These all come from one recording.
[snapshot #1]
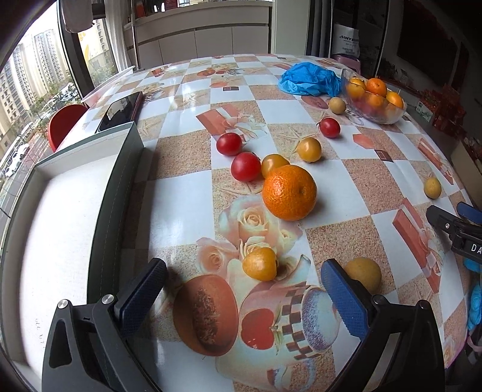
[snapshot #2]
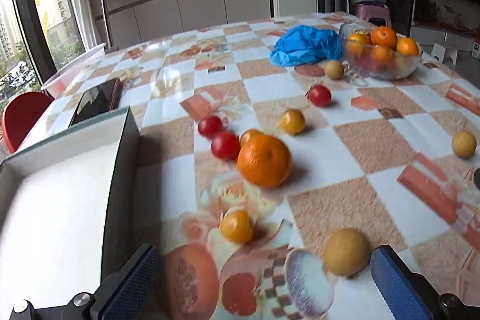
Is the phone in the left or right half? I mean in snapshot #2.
left
